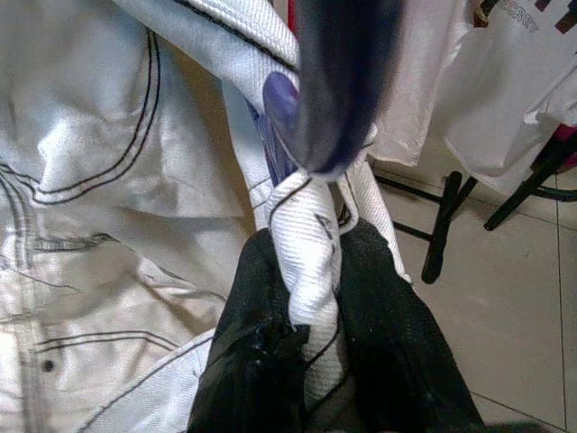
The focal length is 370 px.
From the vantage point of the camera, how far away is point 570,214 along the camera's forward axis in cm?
104.3

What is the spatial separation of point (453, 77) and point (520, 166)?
0.801 feet

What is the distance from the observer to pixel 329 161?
81mm

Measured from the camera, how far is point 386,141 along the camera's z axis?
792mm

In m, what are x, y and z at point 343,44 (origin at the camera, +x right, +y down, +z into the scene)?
(0.012, -0.040, 0.085)

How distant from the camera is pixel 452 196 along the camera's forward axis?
1.021 metres

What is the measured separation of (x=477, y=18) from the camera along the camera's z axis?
544 millimetres

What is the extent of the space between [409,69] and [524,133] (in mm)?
233

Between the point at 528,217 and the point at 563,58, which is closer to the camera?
the point at 563,58

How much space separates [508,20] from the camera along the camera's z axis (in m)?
0.570

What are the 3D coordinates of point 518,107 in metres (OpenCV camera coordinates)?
(0.395, -0.180, 0.622)

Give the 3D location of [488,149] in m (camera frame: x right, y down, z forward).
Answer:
(0.388, -0.123, 0.706)

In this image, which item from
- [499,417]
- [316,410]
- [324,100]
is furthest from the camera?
[499,417]

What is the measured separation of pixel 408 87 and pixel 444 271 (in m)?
0.504

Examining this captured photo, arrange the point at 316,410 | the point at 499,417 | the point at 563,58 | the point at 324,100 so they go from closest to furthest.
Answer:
the point at 316,410
the point at 324,100
the point at 563,58
the point at 499,417

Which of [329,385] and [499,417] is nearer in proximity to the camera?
[329,385]

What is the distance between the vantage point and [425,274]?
3.047ft

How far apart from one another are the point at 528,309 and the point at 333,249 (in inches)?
40.93

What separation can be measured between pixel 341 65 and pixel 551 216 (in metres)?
1.204

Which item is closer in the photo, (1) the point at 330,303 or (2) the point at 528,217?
(1) the point at 330,303

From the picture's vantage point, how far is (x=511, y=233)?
1005 mm

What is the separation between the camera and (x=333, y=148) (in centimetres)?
8.5

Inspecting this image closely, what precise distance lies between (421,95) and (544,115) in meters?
0.201
